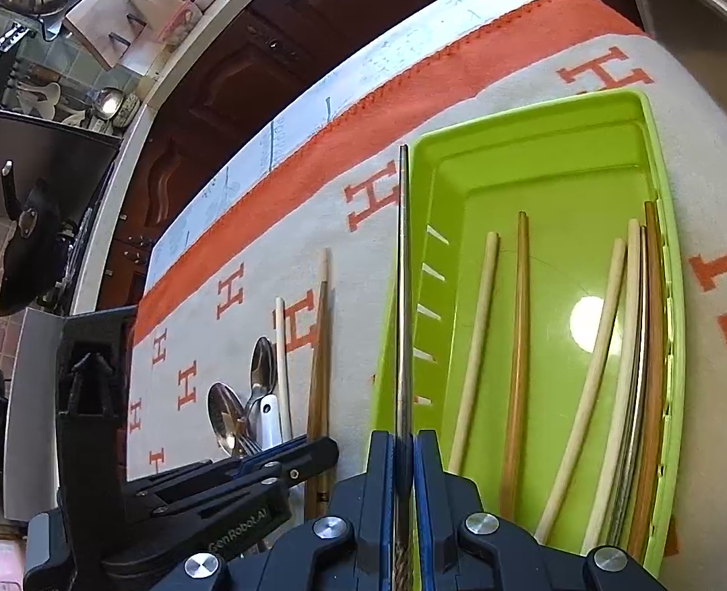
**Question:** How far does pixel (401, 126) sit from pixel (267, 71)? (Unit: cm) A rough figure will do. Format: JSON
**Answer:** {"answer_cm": 73}

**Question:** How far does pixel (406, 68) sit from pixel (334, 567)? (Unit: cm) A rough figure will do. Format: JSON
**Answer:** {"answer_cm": 36}

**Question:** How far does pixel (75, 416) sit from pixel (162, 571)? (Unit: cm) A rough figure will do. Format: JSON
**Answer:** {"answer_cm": 6}

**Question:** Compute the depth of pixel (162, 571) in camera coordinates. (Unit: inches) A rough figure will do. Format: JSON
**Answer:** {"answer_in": 4}

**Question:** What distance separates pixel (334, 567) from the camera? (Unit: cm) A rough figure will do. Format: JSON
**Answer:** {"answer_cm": 7}

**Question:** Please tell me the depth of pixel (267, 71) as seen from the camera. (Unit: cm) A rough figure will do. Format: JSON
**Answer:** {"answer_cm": 85}

